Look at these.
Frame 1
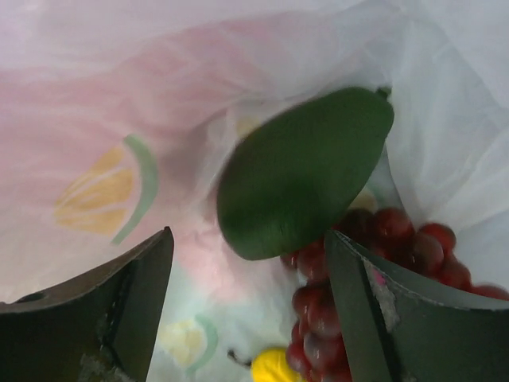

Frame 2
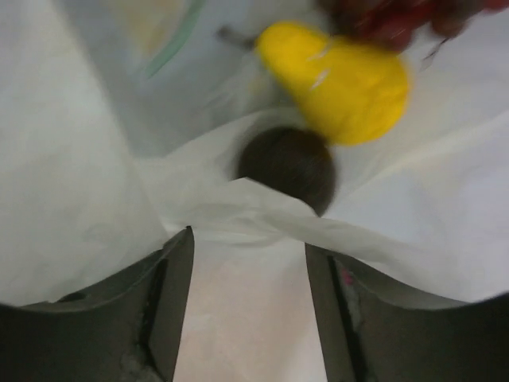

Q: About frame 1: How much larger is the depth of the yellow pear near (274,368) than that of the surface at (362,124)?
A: 81 mm
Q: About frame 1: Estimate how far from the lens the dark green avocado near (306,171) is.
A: 142 mm
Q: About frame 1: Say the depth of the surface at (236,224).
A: 155 mm
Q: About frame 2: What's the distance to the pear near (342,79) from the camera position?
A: 163 mm
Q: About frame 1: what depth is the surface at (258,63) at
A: 150 mm
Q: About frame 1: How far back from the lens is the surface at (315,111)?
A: 148 mm
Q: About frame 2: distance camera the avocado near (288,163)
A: 180 mm
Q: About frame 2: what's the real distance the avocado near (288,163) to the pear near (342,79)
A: 53 mm
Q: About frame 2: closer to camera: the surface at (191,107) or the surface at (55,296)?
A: The surface at (191,107)
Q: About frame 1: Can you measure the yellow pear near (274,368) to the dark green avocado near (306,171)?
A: 162 mm
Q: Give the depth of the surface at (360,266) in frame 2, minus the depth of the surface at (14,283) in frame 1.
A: -94 mm
